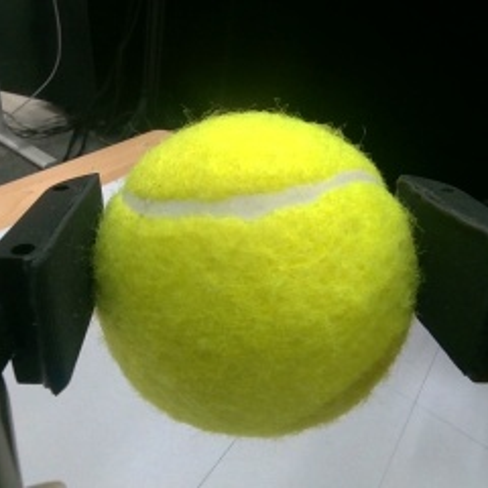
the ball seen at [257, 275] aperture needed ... 5.3 centimeters
